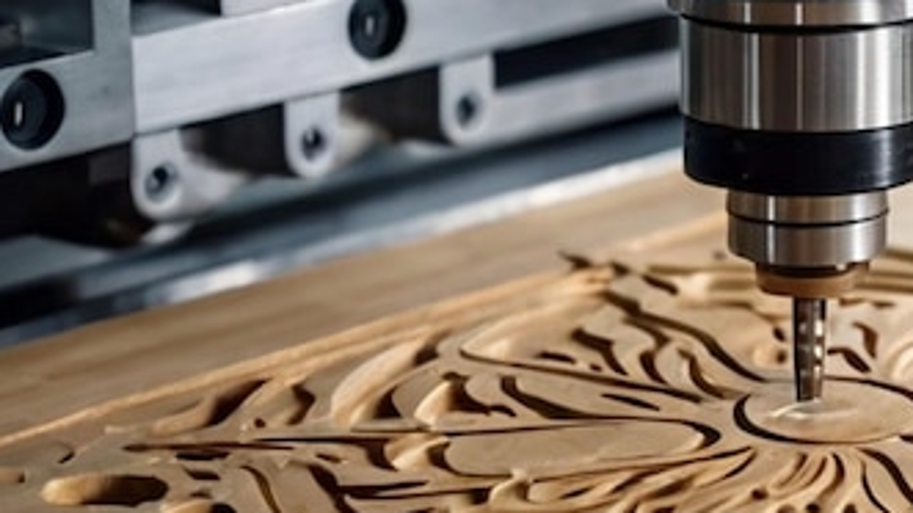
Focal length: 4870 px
Input: Distance of the router bit from the lens?
Output: 879 mm.
Input: Which sits further from the lens, the carved wooden panel at (842,503) or the spot at (409,122)?
Output: The spot at (409,122).
Input: Quick one: depth of the spot at (62,255)?
Output: 967 mm.
Input: How much distance separates the camera from the spot at (28,285)?
Output: 961 mm.
Input: Where along the depth axis is the spot at (881,387), counting from the camera?
Output: 898 mm.
Input: Checking: how far is the spot at (881,387) from the router bit at (809,346)?
Output: 24 mm.
